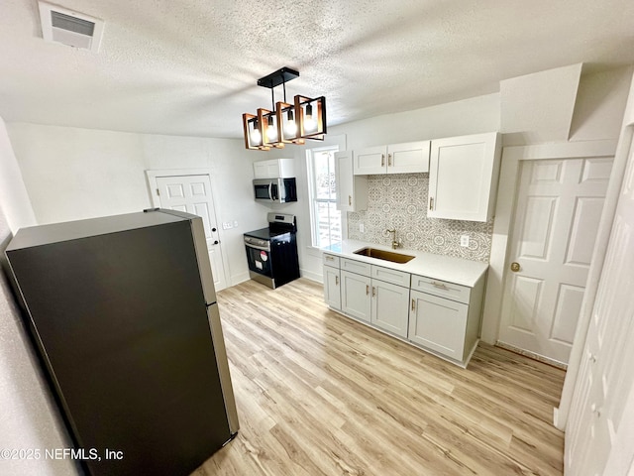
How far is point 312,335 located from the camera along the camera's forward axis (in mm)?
2949

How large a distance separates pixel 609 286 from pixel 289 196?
3732 millimetres

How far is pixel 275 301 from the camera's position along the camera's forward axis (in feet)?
12.5

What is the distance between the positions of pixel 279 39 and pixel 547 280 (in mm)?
2913

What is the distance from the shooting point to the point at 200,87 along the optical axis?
5.92 feet

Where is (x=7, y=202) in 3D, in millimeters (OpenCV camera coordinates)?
(-1743, -198, 1366)

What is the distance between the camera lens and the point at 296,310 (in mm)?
3518

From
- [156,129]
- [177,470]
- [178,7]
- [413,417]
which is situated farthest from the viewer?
[156,129]

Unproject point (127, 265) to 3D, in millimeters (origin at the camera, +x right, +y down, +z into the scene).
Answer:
(-958, 138, 1226)

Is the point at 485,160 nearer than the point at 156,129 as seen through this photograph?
Yes

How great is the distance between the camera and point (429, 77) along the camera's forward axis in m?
1.82

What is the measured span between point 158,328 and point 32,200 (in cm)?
268

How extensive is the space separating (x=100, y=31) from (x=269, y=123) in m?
0.92

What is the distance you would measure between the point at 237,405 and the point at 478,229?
2862mm

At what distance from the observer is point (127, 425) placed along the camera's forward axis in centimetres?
130

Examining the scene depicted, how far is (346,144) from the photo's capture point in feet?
11.4

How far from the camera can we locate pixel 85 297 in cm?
112

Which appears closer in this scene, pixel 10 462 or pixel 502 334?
pixel 10 462

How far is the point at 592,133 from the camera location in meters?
1.89

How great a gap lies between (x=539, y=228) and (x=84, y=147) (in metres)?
4.96

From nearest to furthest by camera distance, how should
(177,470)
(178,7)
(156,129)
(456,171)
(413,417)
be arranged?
(178,7) < (177,470) < (413,417) < (456,171) < (156,129)

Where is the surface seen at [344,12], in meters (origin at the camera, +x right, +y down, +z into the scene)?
(0.12, -0.97, 1.04)

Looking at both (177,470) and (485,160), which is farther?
(485,160)
